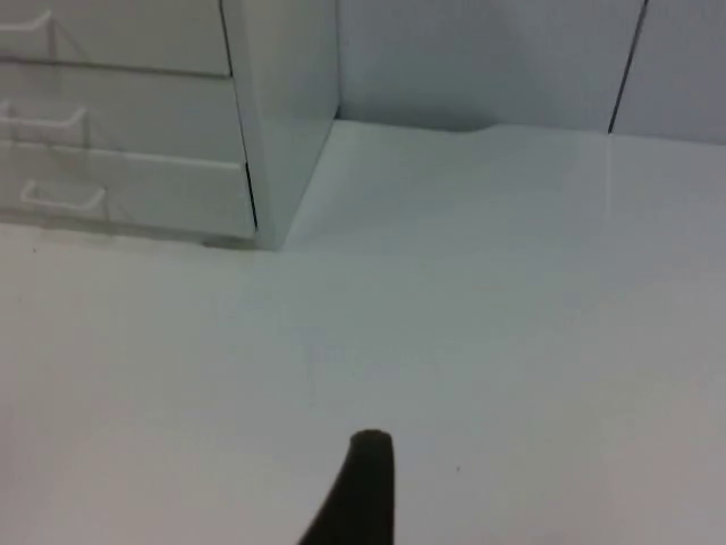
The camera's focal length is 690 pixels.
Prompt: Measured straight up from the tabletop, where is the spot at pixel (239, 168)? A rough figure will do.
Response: 9 cm

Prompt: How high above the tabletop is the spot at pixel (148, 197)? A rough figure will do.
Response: 5 cm

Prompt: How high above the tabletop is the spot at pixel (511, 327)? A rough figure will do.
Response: 0 cm

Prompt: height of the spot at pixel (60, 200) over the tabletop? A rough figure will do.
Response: 4 cm

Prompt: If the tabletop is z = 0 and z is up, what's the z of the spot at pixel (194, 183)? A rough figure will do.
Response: 7 cm

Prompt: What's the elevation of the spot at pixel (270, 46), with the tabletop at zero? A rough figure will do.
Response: 17 cm

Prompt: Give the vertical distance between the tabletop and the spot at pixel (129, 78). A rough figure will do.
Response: 16 cm

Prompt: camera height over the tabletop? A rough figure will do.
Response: 40 cm

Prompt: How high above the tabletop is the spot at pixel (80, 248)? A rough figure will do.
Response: 0 cm

